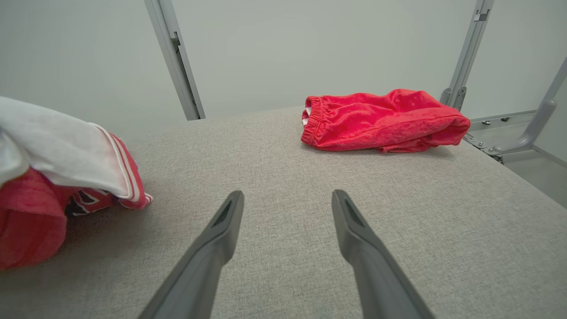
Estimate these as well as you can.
| the garment located at (53,151) to the spot at pixel (363,39) dist | 78.9 centimetres |
| the spot at pixel (425,288) behind the garment located at (53,151) (depth) | 2.3 centimetres |
| depth of the spot at pixel (262,241) | 18.6 centimetres |
| closer to camera (the spot at pixel (508,125) vs the spot at pixel (481,184)) | the spot at pixel (481,184) |
| shallower of the spot at pixel (430,175) and the spot at pixel (185,221) | the spot at pixel (185,221) |
| the spot at pixel (363,39) distance to camera | 69.1 centimetres |
| distance between the spot at pixel (425,288) and the spot at pixel (481,184) | 15.3 centimetres |
